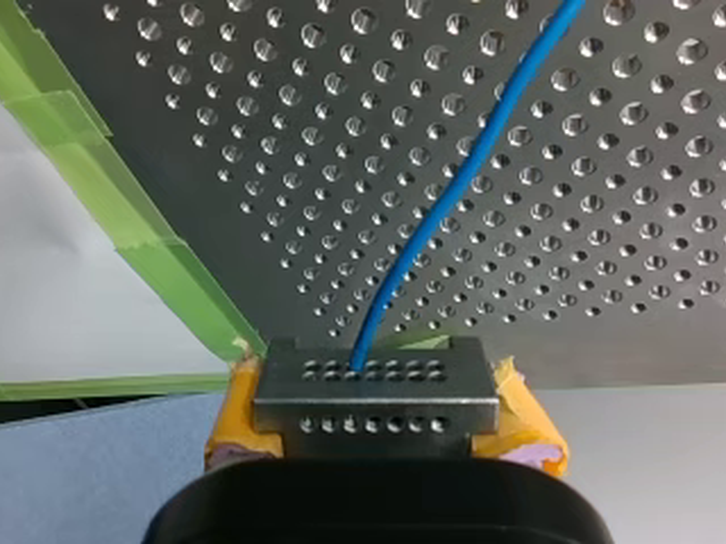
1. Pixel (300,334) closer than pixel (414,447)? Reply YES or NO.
NO.
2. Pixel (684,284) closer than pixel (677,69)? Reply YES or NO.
NO.
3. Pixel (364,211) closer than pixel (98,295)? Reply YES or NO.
YES.
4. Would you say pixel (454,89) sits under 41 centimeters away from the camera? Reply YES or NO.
YES.
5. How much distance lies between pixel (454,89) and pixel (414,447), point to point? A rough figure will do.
17 centimeters.
